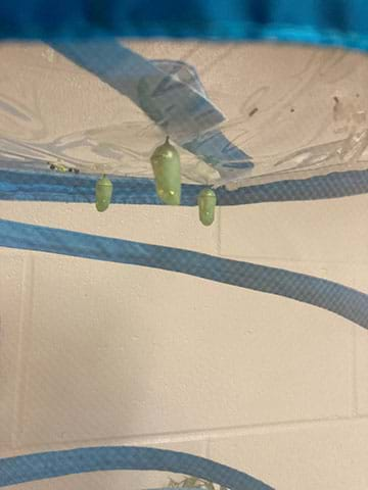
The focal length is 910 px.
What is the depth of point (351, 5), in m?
0.275
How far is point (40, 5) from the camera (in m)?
0.266
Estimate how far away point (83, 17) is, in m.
0.267
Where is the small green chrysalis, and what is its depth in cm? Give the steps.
Location: (167, 173)
Edges: (166, 139), (171, 204)
Size in the image = sqrt((171 - 166)^2 + (204 - 139)^2) = 65 px
Real size ≈ 2.8 cm
Distance = focal length * real size / size in the image = 910 * 2.8 / 65 = 39.2 cm
